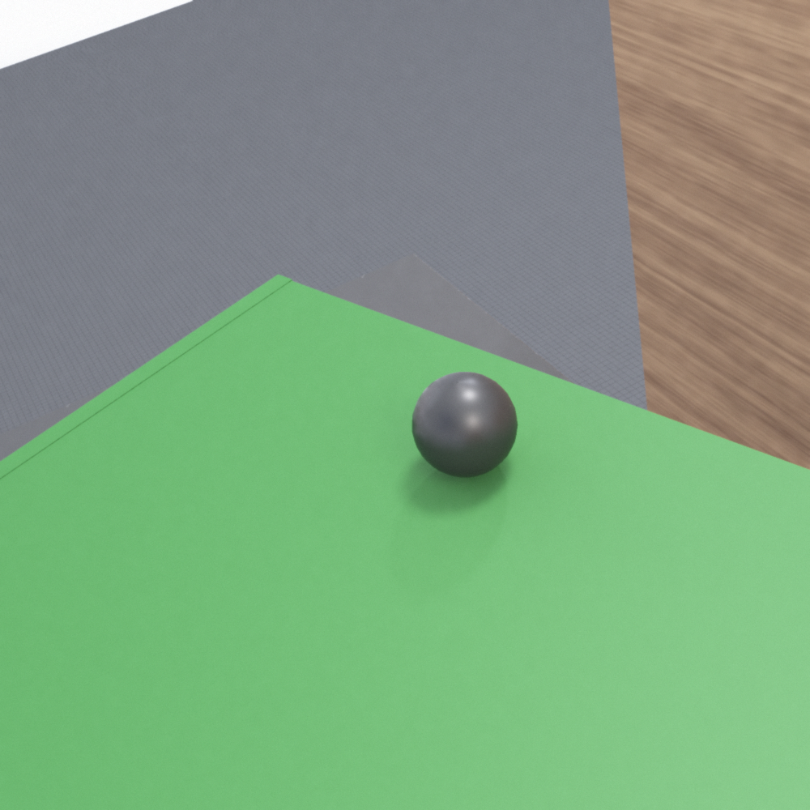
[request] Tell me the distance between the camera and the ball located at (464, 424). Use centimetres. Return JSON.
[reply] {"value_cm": 43.1}
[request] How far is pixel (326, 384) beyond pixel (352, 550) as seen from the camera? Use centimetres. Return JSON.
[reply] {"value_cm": 8.7}
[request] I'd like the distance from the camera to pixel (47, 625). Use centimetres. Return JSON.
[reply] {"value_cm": 43.8}
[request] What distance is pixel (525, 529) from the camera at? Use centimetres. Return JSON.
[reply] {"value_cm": 42.9}
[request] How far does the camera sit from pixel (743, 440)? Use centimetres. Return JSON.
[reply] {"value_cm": 116.3}
